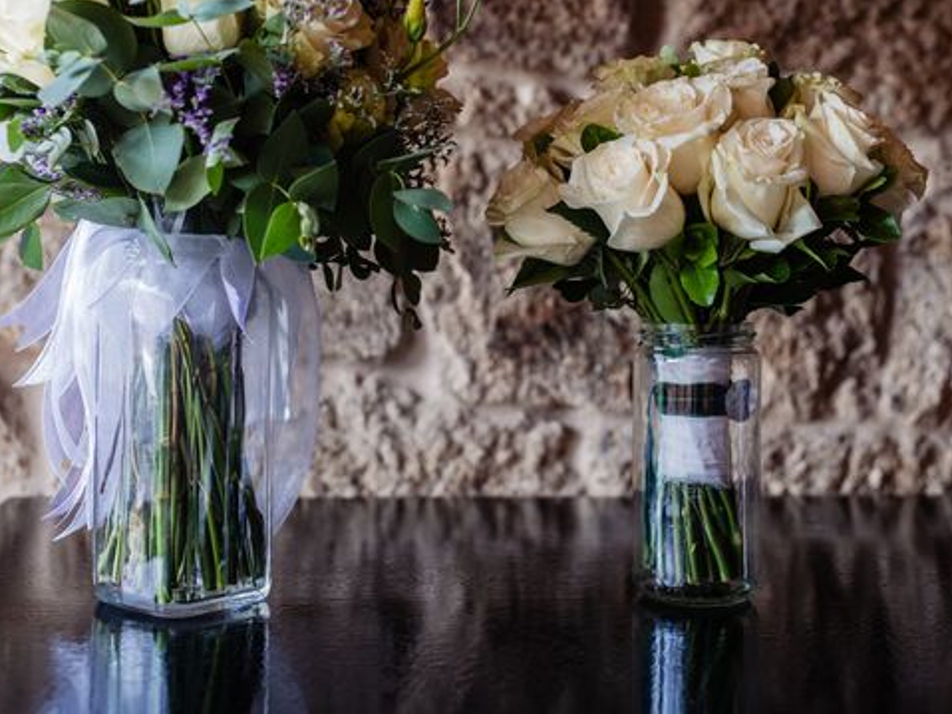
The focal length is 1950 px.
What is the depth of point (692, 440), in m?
1.197
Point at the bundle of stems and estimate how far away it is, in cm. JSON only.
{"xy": [185, 480], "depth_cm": 114.8}
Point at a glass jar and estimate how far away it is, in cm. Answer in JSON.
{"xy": [189, 414], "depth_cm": 114.8}
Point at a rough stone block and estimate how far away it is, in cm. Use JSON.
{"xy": [545, 4], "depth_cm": 153.5}
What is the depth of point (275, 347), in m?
1.183
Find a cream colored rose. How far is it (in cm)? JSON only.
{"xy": [30, 10], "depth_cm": 107.8}
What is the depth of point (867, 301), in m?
1.563
